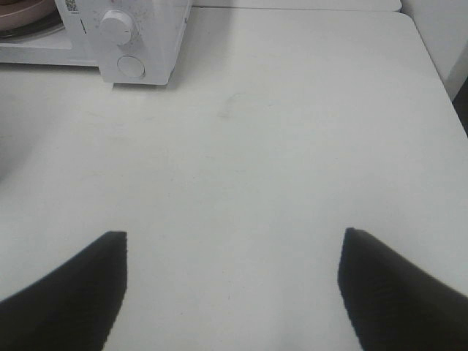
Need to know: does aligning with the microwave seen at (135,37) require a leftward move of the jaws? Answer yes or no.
Yes.
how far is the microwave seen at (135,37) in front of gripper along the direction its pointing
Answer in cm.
39.0 centimetres.
